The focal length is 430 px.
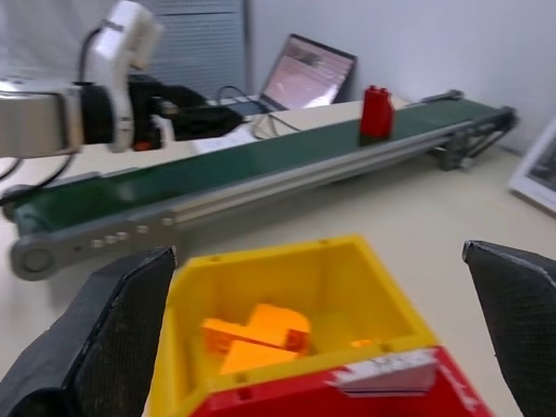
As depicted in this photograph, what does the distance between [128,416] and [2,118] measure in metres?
0.303

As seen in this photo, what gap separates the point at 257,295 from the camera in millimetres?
338

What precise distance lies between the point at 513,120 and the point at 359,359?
0.587 metres

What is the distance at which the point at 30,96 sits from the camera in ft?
1.015

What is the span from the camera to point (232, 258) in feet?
1.054

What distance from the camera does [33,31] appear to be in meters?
1.132

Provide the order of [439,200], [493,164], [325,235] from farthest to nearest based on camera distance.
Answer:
[493,164]
[439,200]
[325,235]

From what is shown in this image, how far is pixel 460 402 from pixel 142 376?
19.2cm

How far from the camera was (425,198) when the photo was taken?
568 millimetres

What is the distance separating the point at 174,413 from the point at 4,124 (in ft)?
0.774

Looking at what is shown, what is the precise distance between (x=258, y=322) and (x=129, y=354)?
24.8 cm

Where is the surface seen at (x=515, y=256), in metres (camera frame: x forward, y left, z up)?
(0.084, -0.047, -0.010)

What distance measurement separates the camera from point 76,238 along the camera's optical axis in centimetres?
34.6

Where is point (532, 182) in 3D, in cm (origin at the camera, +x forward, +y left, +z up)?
(55.8, -33.8, 3.5)

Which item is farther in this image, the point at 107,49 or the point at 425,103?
the point at 425,103

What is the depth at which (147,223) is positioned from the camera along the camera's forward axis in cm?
37.9

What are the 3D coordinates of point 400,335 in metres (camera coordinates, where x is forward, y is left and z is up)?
(0.271, -0.079, -0.082)

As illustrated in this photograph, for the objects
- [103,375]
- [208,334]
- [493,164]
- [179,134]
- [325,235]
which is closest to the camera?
[103,375]

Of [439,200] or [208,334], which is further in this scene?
[439,200]

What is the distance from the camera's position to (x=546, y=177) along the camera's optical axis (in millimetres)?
546

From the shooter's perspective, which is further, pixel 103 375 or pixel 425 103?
pixel 425 103

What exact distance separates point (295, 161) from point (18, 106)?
276mm

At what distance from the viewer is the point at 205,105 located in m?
0.411
